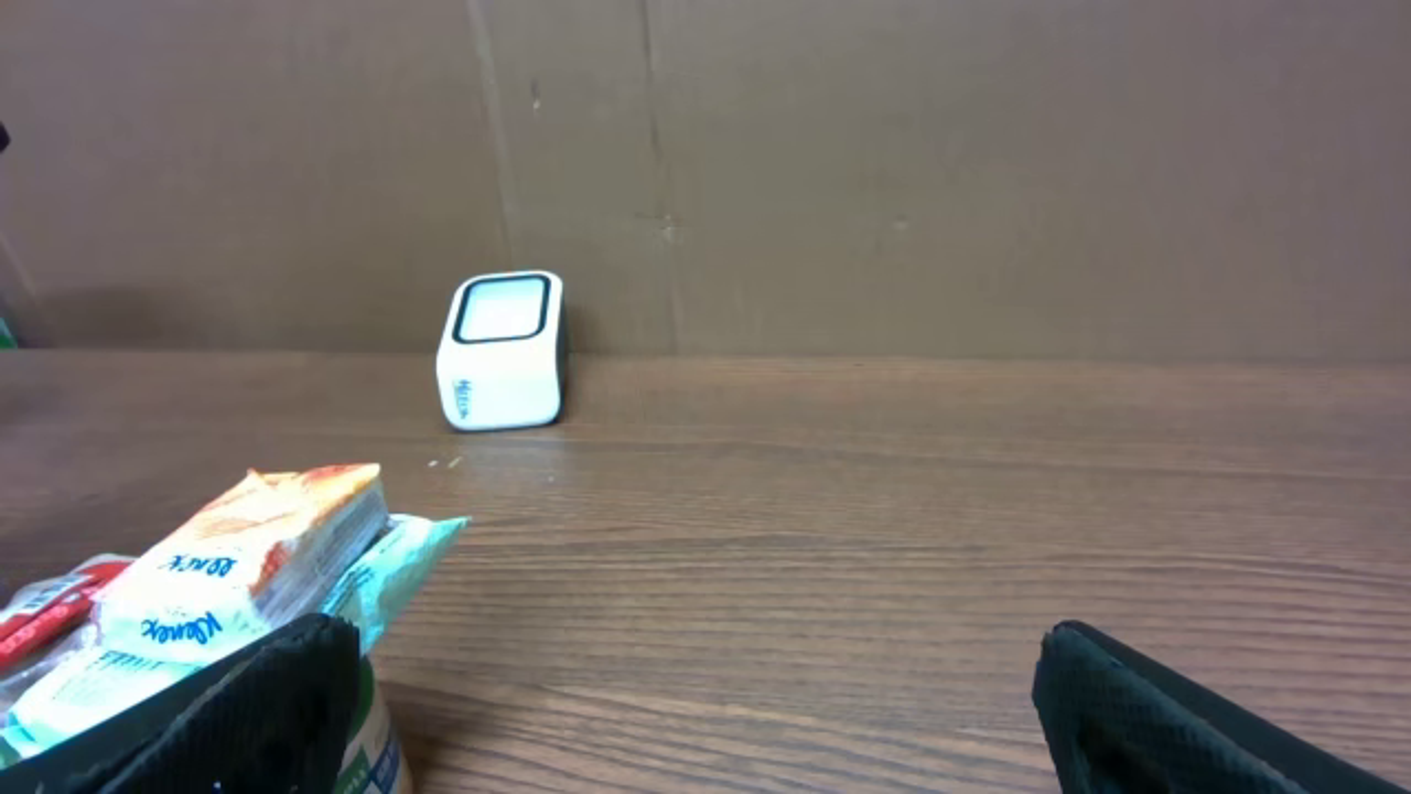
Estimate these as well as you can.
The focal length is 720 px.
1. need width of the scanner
~9.3 centimeters
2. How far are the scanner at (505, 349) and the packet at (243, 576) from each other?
~34.9 centimeters
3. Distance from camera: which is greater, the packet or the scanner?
the scanner
